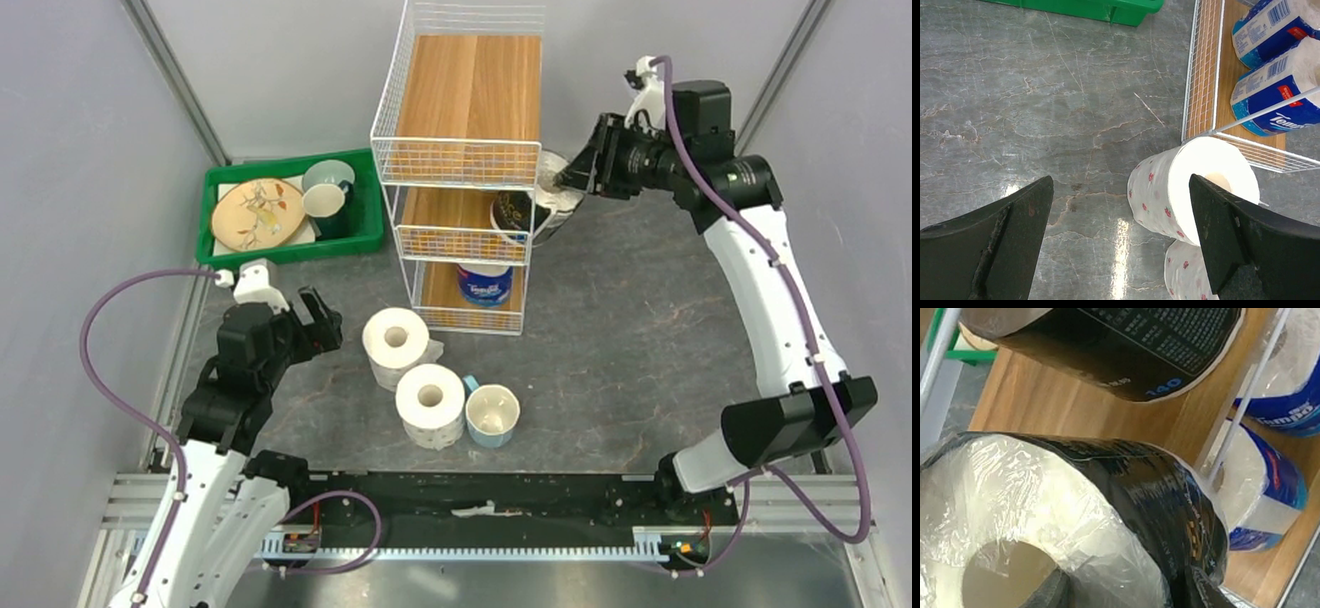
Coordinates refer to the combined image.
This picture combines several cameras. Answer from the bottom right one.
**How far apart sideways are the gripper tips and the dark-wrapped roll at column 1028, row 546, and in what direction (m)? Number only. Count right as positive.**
-0.028

